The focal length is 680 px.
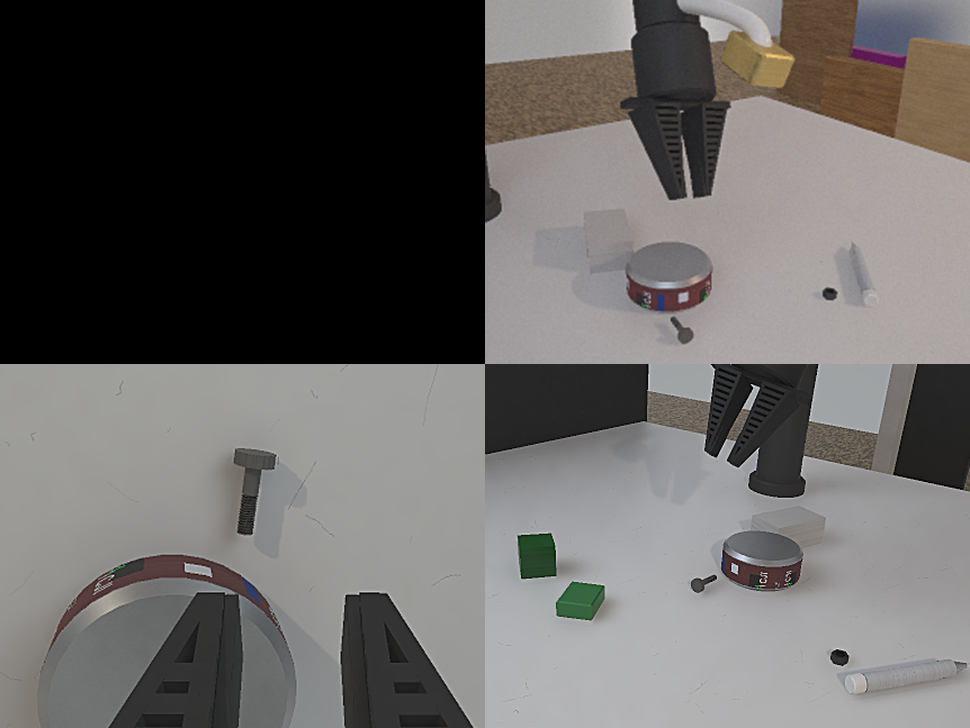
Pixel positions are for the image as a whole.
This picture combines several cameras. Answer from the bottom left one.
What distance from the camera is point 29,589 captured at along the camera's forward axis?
248 mm

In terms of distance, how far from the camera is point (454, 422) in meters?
0.25

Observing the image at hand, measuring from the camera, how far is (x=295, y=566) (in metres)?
0.26

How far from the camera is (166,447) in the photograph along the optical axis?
0.784ft

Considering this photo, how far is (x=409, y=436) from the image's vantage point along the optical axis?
9.72 inches

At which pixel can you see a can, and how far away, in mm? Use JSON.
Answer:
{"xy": [129, 639], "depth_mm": 220}

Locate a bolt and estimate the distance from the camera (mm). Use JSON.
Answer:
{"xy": [252, 484], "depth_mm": 235}

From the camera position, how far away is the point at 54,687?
0.22 metres

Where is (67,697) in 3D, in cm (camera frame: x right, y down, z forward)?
(-5.5, 4.8, 22.3)

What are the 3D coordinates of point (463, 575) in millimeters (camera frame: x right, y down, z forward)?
(87, 12, 265)

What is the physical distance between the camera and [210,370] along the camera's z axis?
233mm

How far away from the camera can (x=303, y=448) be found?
0.24 m
